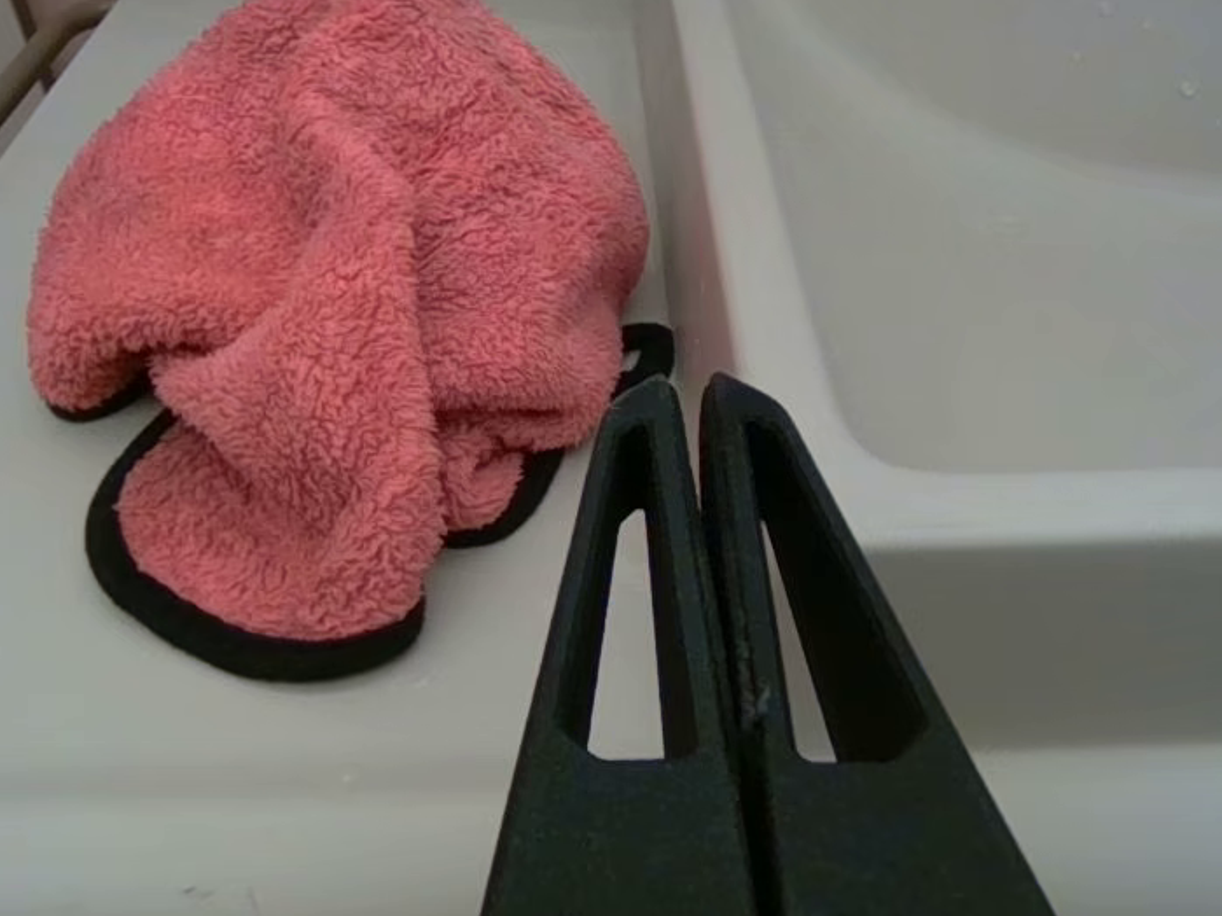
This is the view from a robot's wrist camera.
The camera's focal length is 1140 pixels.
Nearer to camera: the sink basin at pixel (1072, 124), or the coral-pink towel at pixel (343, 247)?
the coral-pink towel
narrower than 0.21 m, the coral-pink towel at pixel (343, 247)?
yes
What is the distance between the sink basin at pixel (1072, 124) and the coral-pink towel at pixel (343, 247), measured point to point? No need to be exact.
approximately 37 cm
